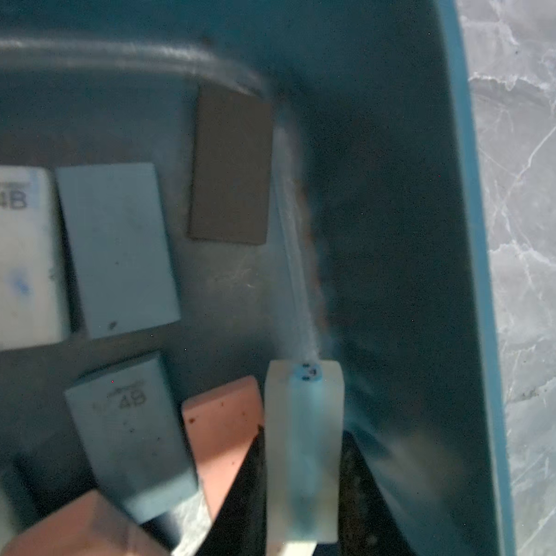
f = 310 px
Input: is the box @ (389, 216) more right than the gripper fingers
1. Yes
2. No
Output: 1
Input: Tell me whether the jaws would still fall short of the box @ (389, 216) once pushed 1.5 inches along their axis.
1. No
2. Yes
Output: 1
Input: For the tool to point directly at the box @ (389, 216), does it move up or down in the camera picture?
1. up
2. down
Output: 1
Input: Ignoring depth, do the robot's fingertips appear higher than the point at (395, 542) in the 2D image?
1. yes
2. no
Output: 1
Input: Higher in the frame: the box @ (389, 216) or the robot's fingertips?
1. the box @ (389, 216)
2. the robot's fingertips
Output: 1
